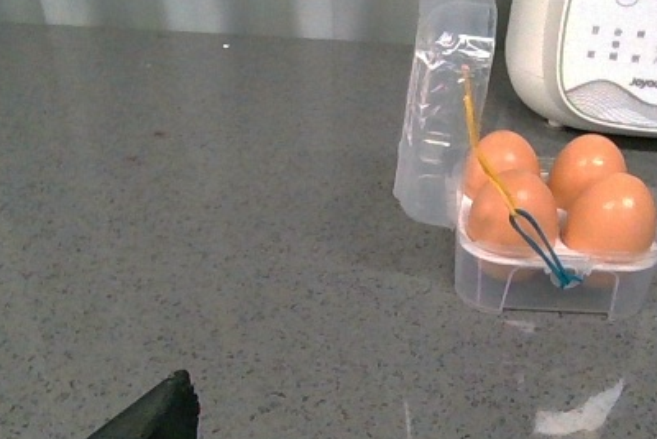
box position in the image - (554, 285)
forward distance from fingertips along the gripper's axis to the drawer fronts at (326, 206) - drawer fronts not visible
